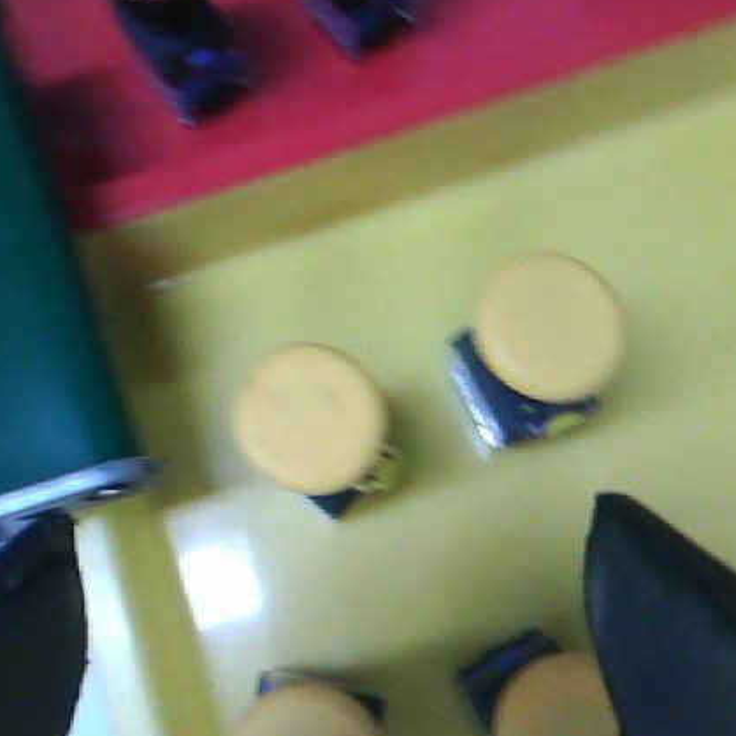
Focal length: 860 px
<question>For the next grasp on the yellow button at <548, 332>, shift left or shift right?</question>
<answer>right</answer>
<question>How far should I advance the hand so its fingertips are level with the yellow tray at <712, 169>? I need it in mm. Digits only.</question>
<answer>217</answer>
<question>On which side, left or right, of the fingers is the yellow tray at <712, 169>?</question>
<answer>right</answer>
